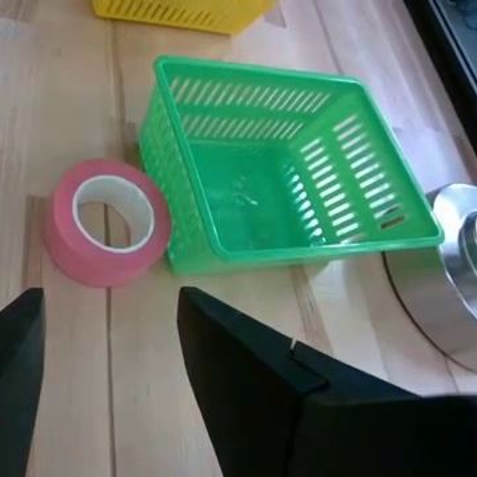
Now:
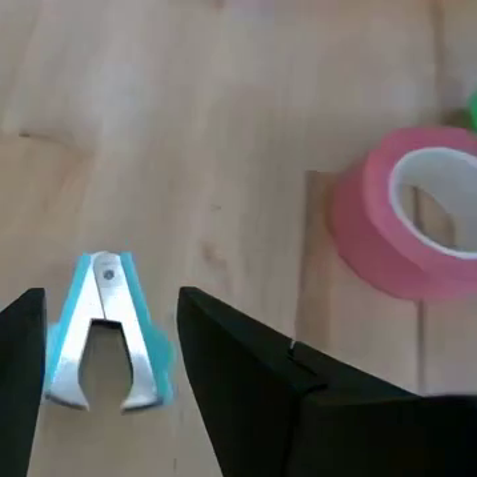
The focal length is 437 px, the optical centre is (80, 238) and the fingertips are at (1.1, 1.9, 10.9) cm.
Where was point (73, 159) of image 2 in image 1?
out of view
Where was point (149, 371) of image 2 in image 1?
out of view
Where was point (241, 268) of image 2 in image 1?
out of view
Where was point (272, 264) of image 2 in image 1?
[0, 273]
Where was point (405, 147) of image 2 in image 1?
[85, 175]
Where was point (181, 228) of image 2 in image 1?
out of view
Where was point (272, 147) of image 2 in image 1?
out of view
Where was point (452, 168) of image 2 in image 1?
[118, 189]
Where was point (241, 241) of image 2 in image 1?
out of view
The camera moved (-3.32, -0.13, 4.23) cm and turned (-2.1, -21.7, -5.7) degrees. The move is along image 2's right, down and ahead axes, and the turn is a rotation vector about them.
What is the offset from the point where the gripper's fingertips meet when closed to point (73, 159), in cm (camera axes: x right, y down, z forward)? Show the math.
Match in image 1: out of view, so can't triangulate
Estimated depth ≈ 18.2 cm
Right of the camera = (x - centre x) · depth / focal length = (73 - 80) · 18.2 / 437 = -0.3 cm
Down from the camera = (y - centre y) · depth / focal length = (159 - 238) · 18.2 / 437 = -3.3 cm
Offset = (right, down, depth) - fingertips = (-0.3, -3.3, 18.2) - (1.1, 1.9, 10.9) = (-1.4, -5.2, 7.3) cm
Is that point where the fingertips would close? no
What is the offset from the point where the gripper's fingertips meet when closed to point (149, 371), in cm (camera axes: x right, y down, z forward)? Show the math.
Match in image 1: out of view, so can't triangulate
Estimated depth ≈ 13.2 cm
Right of the camera = (x - centre x) · depth / focal length = (149 - 80) · 13.2 / 437 = 2.1 cm
Down from the camera = (y - centre y) · depth / focal length = (371 - 238) · 13.2 / 437 = 4.0 cm
Offset = (right, down, depth) - fingertips = (2.1, 4.0, 13.2) - (1.1, 1.9, 10.9) = (1.0, 2.1, 2.3) cm
Is that point where the fingertips would close? no
